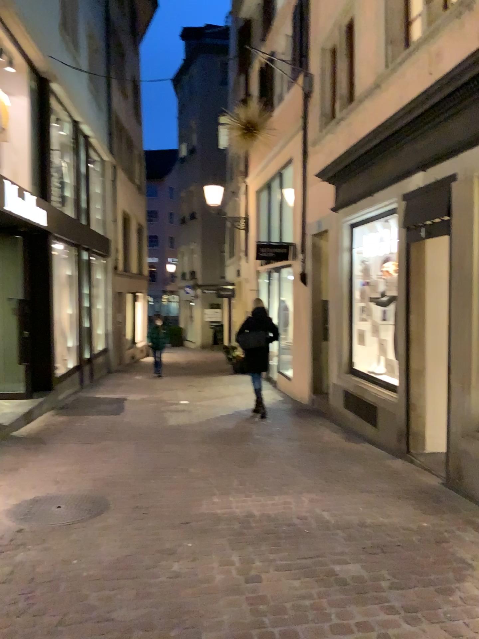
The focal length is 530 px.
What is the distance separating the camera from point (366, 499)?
3982 mm

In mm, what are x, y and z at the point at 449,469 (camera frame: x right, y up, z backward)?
(1659, -1234, -4180)

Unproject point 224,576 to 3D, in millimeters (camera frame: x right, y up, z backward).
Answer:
(-75, -1424, -2863)

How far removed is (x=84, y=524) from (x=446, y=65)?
425 centimetres

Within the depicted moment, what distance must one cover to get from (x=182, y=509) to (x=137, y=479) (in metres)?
0.83

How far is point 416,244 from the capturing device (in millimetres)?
4691

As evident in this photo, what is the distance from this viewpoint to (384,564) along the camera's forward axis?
9.67ft

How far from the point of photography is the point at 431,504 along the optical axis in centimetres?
386

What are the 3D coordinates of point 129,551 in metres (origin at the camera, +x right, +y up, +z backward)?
(-0.65, -1.43, -3.18)

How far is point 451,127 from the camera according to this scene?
4152 millimetres

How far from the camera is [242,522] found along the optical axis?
11.9 feet

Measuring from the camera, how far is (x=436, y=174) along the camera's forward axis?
4359mm

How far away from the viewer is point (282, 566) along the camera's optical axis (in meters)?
2.96

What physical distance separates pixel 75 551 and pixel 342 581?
157 centimetres

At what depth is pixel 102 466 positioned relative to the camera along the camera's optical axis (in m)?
4.90
